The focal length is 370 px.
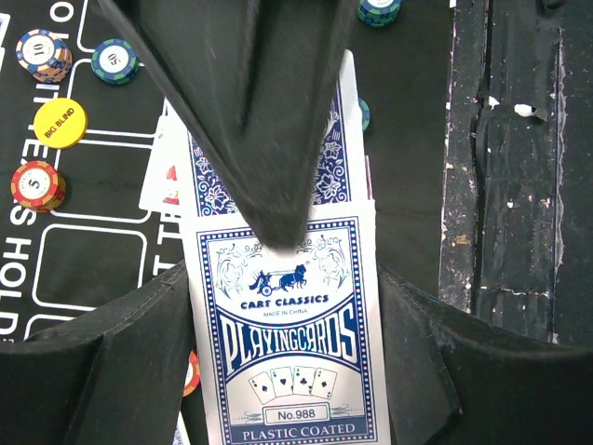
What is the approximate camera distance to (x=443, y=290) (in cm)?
31.7

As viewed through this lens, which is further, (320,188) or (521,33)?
(521,33)

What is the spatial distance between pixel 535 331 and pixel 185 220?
0.32 m

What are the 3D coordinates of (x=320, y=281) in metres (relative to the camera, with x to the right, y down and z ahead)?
(0.008, 0.020, 0.121)

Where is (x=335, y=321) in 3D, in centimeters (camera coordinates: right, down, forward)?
(1.2, 3.1, 11.2)

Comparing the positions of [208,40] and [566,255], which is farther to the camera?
[566,255]

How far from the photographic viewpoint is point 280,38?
94 millimetres

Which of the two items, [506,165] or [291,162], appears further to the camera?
[506,165]

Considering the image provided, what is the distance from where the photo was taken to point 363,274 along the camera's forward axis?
122 mm

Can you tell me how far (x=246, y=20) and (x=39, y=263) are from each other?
31.7 cm

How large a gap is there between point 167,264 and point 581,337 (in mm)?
359

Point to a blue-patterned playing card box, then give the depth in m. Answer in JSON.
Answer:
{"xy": [288, 343], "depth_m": 0.121}

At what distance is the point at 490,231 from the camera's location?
325 mm

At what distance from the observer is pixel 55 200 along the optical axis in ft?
1.01

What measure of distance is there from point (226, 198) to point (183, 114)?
34 millimetres

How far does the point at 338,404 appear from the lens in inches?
4.78

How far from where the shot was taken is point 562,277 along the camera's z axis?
31.5 cm

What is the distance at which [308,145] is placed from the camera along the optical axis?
101 mm

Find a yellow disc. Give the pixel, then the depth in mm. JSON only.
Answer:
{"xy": [60, 122], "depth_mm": 326}
